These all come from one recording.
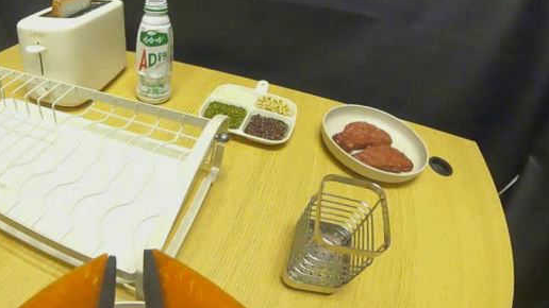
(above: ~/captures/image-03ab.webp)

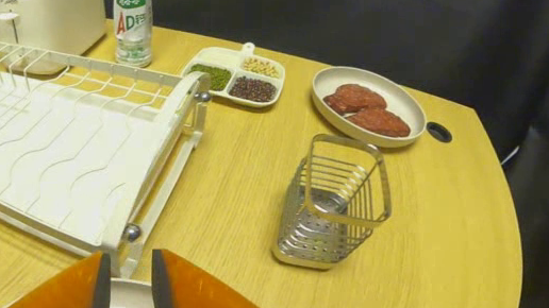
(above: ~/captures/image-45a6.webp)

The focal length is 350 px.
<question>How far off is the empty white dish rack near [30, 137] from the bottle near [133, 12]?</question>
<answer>265 millimetres</answer>
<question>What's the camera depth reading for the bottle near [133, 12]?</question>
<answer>443 millimetres</answer>
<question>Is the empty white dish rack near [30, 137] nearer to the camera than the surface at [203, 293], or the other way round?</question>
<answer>The surface at [203, 293]</answer>
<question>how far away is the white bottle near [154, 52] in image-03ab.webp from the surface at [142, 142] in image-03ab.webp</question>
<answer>177 millimetres</answer>
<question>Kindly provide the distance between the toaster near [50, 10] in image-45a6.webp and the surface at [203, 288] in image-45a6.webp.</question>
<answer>472 millimetres</answer>
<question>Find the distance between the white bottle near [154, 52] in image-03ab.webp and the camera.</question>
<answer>501 millimetres</answer>
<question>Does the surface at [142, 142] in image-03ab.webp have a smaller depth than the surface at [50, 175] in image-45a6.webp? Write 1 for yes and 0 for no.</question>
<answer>0</answer>
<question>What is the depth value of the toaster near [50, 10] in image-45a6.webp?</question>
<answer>370 millimetres</answer>
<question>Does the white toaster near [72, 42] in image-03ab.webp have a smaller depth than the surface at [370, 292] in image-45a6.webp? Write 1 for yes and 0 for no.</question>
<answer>0</answer>
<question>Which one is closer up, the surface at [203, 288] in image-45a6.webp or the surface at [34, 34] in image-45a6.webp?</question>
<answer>The surface at [203, 288] in image-45a6.webp</answer>
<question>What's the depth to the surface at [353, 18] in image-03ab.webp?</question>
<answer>704 millimetres</answer>
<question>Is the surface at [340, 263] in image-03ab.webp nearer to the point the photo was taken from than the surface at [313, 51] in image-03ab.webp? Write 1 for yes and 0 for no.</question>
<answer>1</answer>
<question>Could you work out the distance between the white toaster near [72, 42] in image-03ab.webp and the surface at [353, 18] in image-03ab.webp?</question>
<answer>574 millimetres</answer>
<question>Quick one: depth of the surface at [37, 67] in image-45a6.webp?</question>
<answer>405 millimetres</answer>
